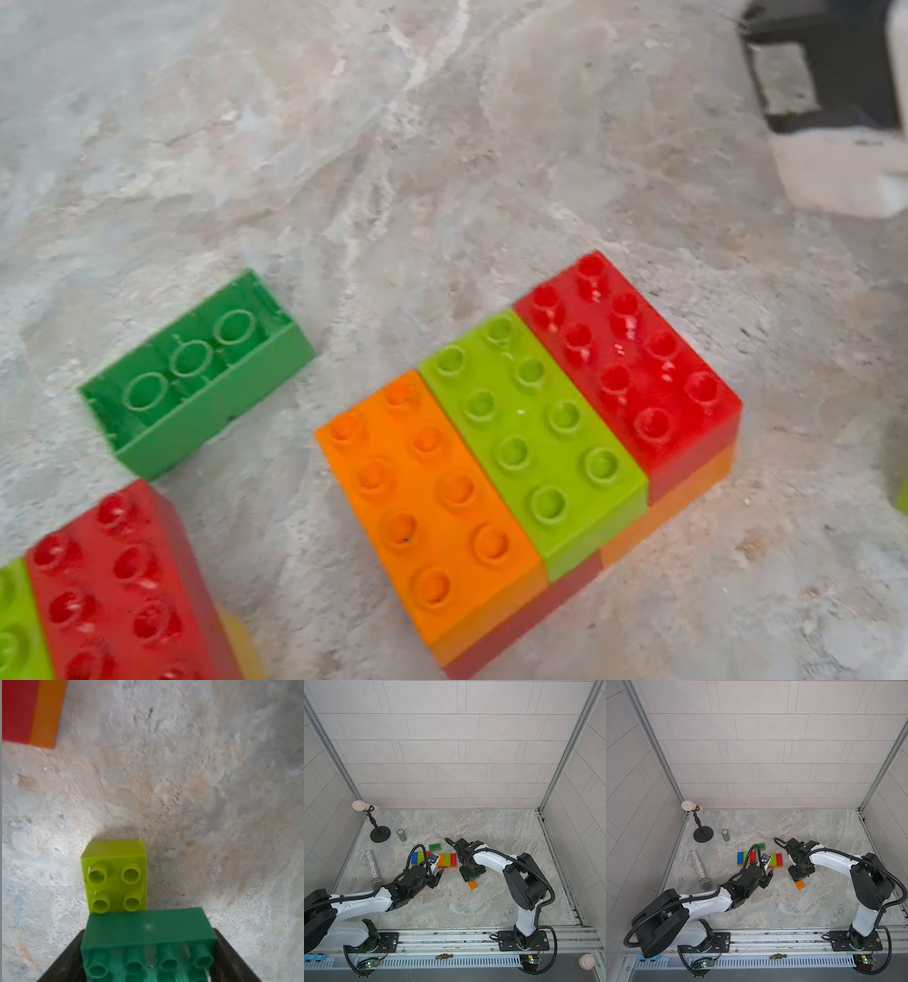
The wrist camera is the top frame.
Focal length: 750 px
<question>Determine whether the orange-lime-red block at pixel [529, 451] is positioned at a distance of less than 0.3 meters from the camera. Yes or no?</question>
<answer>yes</answer>
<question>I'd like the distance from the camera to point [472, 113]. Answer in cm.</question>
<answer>~31.6 centimeters</answer>
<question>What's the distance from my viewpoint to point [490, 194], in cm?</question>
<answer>~28.9 centimeters</answer>
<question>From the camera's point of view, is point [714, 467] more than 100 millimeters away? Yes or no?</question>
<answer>yes</answer>
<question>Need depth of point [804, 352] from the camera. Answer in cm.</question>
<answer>~22.4 centimeters</answer>
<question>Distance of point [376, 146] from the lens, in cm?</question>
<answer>~31.8 centimeters</answer>
